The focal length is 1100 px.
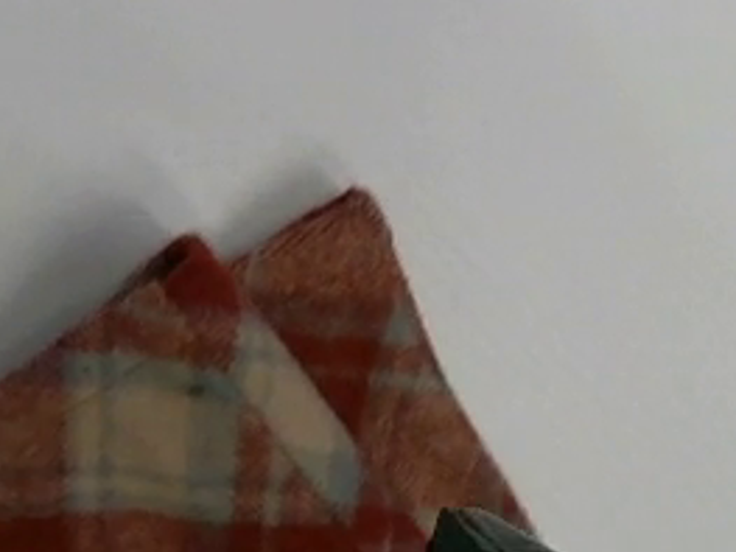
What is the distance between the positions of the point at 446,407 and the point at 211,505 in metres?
0.074

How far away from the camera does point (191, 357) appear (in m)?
0.248

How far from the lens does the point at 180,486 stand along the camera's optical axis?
24.9 centimetres

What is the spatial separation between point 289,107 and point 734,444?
0.600ft

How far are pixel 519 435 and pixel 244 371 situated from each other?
10.2cm

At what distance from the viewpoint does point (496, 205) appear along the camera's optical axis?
0.311 metres

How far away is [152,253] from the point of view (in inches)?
10.43

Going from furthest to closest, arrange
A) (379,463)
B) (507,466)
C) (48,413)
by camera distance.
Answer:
(507,466) > (379,463) > (48,413)

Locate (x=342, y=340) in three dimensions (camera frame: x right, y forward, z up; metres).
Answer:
(-0.007, 0.274, -0.016)

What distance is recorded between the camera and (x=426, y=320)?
0.998ft

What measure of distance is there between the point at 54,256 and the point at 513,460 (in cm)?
14.6

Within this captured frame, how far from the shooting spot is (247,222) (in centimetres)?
27.7

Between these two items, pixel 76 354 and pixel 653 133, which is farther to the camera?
pixel 653 133

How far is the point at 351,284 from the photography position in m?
0.268

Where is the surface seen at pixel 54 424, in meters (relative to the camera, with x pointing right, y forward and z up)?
(-0.070, 0.237, -0.033)

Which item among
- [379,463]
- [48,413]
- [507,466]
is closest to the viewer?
[48,413]

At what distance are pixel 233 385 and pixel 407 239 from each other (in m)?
0.071

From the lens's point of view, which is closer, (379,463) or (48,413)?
(48,413)

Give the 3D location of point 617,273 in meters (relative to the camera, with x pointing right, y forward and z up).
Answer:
(0.070, 0.332, 0.000)

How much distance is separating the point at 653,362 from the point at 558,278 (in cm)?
4.5

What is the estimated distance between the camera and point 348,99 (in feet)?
0.940

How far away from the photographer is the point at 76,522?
241 mm

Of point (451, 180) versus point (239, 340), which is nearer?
point (239, 340)
